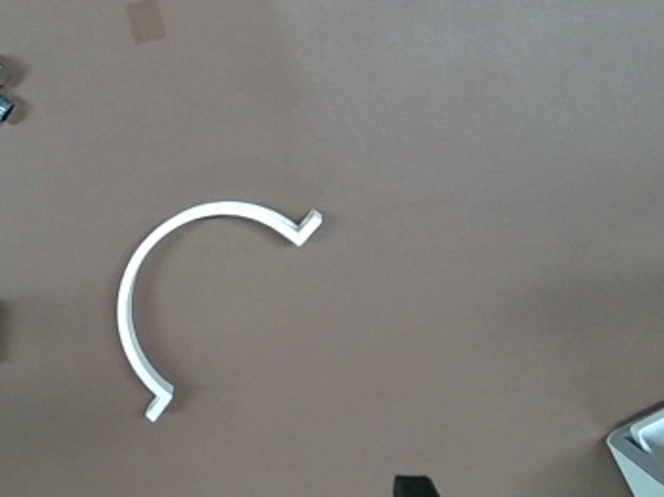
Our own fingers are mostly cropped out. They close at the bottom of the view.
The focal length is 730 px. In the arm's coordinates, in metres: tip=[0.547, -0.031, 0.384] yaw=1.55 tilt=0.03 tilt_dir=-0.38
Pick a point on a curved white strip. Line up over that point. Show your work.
Curved white strip: pixel (219, 209)
Spot straight below the gripper: (219, 242)
Offset right in the image ~ 0.000 m
Offset up in the image ~ 0.026 m
Image right, in the arm's axes = (cos(yaw), sin(yaw)) = (cos(1.55), sin(1.55)) = (0.021, 1.000)
Image up, in the arm's axes = (-sin(yaw), cos(yaw)) = (-1.000, 0.021)
Move = offset right * image right + offset up * image up = 0.000 * (0.021, 1.000) + 0.026 * (-1.000, 0.021) = (-0.026, 0.001) m
New position = tip + move = (0.547, -0.031) + (-0.026, 0.001) = (0.521, -0.030) m
Distance to move = sqrt((-0.026)**2 + 0.001**2) = 0.026 m
Lined up before the move (within 0.02 m)? 0.026 >= 0.02, so no
